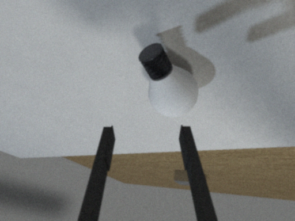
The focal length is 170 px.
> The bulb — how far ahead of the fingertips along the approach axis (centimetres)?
6.1
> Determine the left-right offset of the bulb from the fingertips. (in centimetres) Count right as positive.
+2.1
